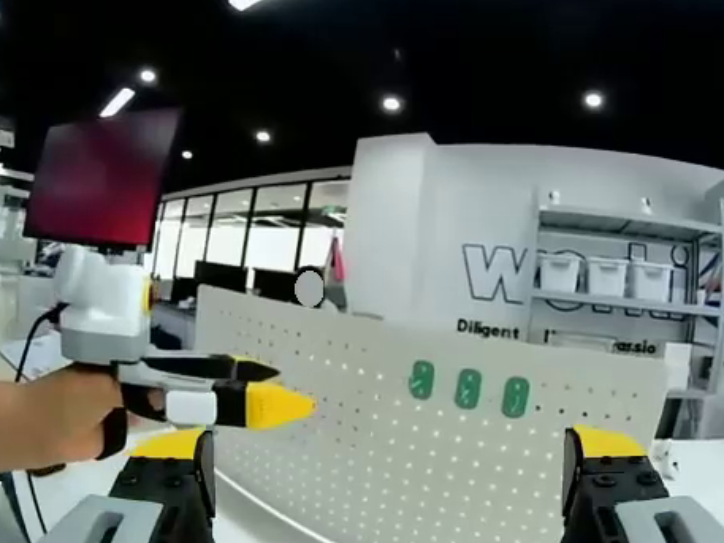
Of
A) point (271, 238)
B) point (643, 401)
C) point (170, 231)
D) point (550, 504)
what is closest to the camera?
point (643, 401)

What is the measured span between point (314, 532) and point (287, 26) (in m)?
3.07

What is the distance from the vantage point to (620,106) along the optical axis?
1957mm

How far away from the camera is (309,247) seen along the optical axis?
4109 millimetres

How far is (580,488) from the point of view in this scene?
0.199 ft

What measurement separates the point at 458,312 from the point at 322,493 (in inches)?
96.76

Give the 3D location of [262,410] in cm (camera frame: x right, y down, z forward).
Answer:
(-6.5, 8.8, 19.4)

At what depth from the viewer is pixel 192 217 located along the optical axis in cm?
554.8

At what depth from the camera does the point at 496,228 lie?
261.4 centimetres

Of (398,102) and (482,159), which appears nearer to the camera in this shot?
(398,102)

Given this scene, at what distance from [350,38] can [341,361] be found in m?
2.77

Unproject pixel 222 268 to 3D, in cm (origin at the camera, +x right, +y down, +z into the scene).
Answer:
(-131.3, -3.3, 296.4)

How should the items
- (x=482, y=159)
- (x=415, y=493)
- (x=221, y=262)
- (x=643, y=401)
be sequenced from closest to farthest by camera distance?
(x=643, y=401), (x=415, y=493), (x=482, y=159), (x=221, y=262)

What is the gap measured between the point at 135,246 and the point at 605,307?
111.04 inches

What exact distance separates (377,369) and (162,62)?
12.579 feet

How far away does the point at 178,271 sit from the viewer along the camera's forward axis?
5496 millimetres

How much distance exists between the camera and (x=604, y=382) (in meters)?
0.25

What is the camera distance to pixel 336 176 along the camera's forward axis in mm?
4049

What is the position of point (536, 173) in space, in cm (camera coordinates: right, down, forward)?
(146.5, -84.9, 248.6)

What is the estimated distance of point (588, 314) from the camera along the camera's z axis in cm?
215.2

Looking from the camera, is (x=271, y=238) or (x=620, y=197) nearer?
(x=620, y=197)

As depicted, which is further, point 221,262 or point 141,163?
point 221,262

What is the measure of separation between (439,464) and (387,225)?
258.3 cm
